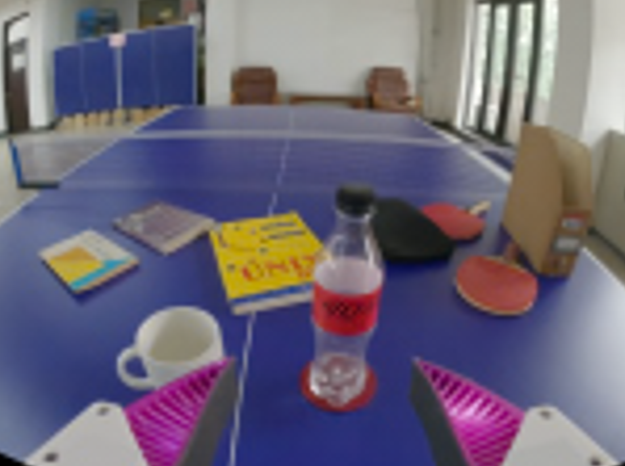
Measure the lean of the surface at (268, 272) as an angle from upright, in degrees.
~89°

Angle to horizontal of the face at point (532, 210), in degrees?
~89°

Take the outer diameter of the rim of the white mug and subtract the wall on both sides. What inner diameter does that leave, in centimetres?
~8.4 centimetres

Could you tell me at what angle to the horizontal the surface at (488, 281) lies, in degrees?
~2°

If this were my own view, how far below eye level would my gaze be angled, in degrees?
~28°

